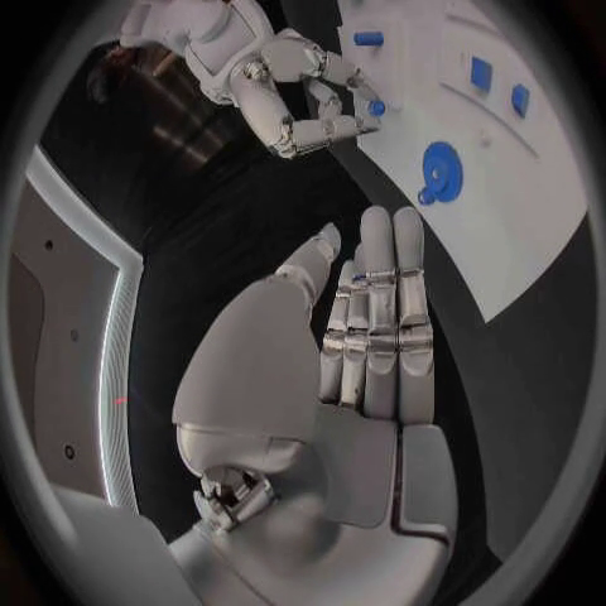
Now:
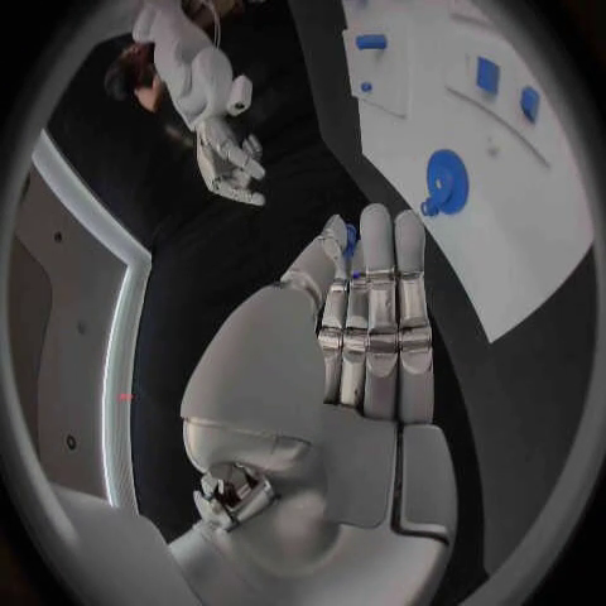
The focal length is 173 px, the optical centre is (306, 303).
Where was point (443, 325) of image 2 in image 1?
[441, 311]
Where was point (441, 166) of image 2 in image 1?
[436, 157]
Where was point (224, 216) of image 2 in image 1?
[216, 215]
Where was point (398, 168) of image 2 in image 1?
[394, 160]
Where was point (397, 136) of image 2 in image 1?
[393, 130]
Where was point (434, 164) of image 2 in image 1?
[430, 156]
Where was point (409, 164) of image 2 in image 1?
[405, 156]
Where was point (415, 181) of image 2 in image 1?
[412, 172]
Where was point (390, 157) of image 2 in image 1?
[386, 149]
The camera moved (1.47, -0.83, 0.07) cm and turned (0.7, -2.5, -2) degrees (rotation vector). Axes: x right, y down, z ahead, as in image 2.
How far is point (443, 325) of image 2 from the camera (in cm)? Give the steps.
In image 1: (441, 311)
Lens distortion: too large to triangulate
Estimated depth ≈ 25.5 cm
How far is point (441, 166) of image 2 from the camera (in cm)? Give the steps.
In image 1: (436, 157)
Lens distortion: too large to triangulate
Estimated depth ≈ 12.7 cm
